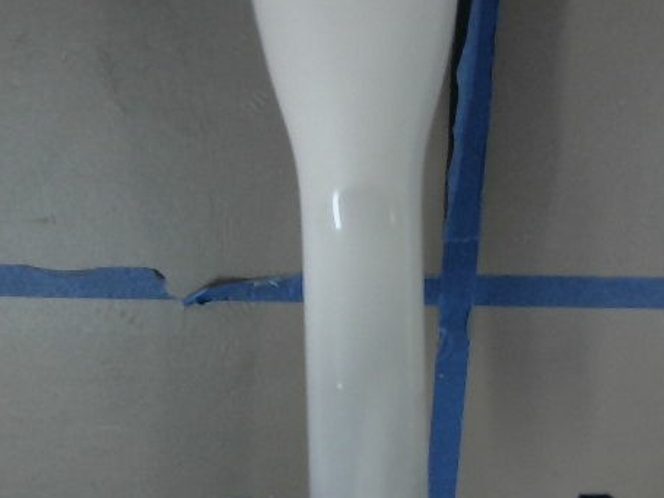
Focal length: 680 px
> Is the point at (661, 50) less than 33 centimetres out from the lens?
Yes
> Tell me the distance between the camera and the point at (612, 230). I need it in cm. Tell me briefly.
Maybe 18.4 centimetres.
> Depth comparison between the point at (367, 378) and the point at (66, 307): which is farther? Tell me briefly.
The point at (66, 307) is the farther one.
> Estimate the distance from the camera to the point at (660, 327). I need it in cm. Tell me briefly.
19.3 centimetres from the camera.
> Give the depth of the point at (619, 470) relative to the camera. I need it in cm. Tell me briefly.
About 21.2 centimetres from the camera.
